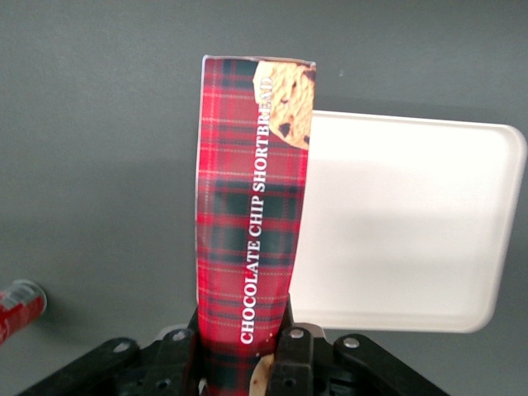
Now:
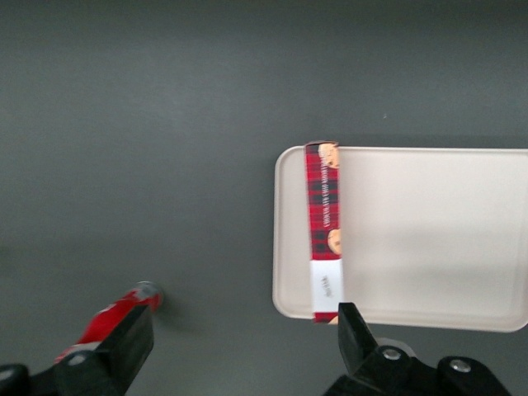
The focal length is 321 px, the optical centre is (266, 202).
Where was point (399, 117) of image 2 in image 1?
[358, 77]
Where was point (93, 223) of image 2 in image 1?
out of view
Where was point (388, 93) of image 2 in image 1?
[345, 45]
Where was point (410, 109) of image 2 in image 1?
[371, 68]
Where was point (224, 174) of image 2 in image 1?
[133, 138]
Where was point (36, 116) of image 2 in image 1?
out of view
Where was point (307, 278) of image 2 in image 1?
hidden
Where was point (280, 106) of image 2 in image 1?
[210, 51]
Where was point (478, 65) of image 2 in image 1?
[449, 20]
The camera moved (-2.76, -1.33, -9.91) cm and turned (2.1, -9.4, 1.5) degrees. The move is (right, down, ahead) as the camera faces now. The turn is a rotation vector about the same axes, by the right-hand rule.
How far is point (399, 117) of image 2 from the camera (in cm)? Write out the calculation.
Same point in image 1: (358, 77)
Lens distortion: small
Without the rotation = (358, 77) rotated by (-2.1, 9.4, -1.5) degrees = (413, 80)
Shift in y = 80 - 117 = -37 px
Pixels from centre = 80 - 202 = -122 px
Depth = (focal length * move down - pixels from centre * move ahead) / shift = (321 * (-1.33) - (-122) * (-9.91)) / (-37) = (-426.93 - 1209.02) / (-37) = -1635.95 / (-37) = 44.2 cm
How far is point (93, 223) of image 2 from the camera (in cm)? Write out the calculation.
Same point in image 1: out of view, so can't triangulate
Depth ≈ 50.9 cm
